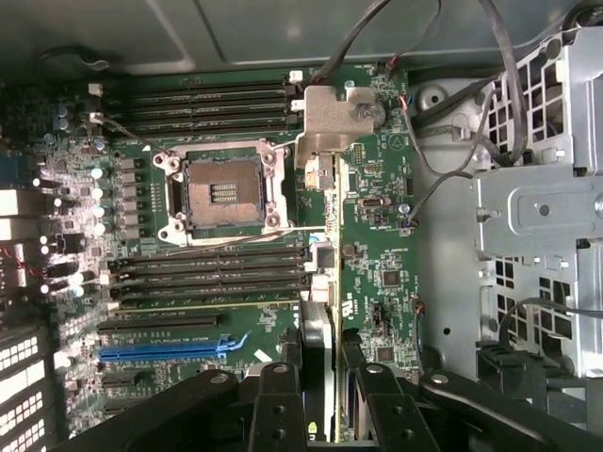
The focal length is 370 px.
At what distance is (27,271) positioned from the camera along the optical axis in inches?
10.60

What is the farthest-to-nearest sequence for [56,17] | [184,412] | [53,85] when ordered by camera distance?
1. [53,85]
2. [56,17]
3. [184,412]

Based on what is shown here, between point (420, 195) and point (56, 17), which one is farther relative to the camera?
point (420, 195)

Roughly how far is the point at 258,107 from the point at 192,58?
56 millimetres

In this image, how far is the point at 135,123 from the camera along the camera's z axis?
0.906 feet

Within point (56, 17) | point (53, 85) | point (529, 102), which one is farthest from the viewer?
point (53, 85)

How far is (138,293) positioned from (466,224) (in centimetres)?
26.0

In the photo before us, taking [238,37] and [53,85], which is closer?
[238,37]

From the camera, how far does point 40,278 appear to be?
10.80 inches

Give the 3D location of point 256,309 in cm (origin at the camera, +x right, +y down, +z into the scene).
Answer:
(-3.3, 6.0, 28.1)

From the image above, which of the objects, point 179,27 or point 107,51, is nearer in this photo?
point 179,27

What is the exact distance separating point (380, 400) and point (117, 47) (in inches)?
10.31

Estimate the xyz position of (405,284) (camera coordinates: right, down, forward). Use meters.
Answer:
(0.080, 0.041, 0.282)

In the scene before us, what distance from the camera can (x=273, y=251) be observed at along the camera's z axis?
27.8 centimetres

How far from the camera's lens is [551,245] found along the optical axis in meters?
0.201

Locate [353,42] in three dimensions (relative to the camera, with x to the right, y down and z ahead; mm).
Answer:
(36, -127, 250)

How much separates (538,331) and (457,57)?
205 millimetres

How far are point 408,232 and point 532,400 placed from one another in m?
0.130

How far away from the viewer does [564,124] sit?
0.674ft

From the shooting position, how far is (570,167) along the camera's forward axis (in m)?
0.199

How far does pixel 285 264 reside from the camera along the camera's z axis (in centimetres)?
27.8

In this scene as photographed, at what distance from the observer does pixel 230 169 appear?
27.6 centimetres
